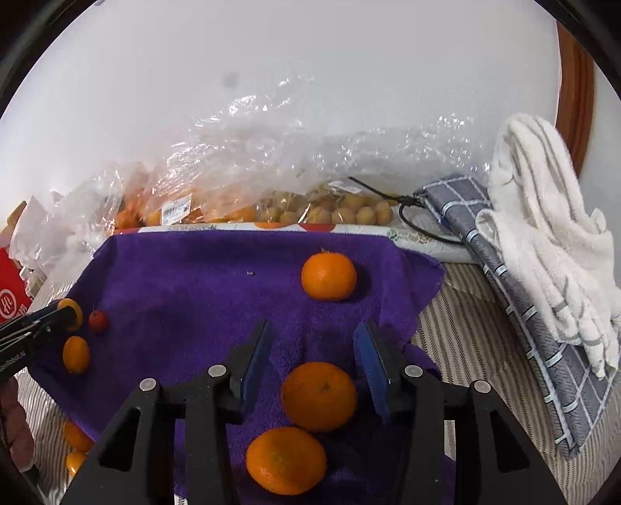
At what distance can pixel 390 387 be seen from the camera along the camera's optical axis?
0.231 feet

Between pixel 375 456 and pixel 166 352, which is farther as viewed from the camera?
pixel 166 352

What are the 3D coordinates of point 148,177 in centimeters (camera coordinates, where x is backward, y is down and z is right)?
(-30.3, -14.2, -27.4)

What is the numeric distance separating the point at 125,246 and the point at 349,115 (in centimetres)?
30.9

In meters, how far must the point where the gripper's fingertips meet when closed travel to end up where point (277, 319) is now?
0.057

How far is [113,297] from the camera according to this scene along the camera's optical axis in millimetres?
192

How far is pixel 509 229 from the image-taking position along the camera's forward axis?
0.492 ft

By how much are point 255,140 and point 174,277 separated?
7.40 inches

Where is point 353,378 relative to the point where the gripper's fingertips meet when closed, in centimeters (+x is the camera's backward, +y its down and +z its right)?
(-1.0, 3.6, 2.3)

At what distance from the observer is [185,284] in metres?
0.206

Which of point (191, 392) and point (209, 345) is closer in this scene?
point (191, 392)

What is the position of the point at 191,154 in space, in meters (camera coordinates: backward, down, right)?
(-0.281, -0.156, -0.175)

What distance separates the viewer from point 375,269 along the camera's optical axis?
0.623ft

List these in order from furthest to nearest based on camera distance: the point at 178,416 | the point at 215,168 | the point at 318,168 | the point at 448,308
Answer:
the point at 215,168 → the point at 318,168 → the point at 448,308 → the point at 178,416

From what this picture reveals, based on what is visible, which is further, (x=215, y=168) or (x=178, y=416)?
(x=215, y=168)

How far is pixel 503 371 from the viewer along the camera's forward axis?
0.132 metres

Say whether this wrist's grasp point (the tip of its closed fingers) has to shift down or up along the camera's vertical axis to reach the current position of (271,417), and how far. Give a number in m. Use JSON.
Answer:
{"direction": "down", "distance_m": 0.055}

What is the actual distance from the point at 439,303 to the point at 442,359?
0.056 m

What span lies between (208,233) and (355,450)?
0.711 ft

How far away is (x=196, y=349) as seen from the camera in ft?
0.514

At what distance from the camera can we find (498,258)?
0.155m

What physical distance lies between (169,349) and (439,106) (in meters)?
0.401

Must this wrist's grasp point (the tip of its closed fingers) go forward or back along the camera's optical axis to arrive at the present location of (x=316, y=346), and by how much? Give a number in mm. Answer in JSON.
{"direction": "forward", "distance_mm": 29}

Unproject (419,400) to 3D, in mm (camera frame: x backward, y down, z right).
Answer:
(-62, 43, 33)

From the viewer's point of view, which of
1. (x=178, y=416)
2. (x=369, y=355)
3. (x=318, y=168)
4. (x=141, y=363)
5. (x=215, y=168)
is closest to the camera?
(x=178, y=416)

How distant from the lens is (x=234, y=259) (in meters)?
0.218

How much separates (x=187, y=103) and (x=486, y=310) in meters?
0.451
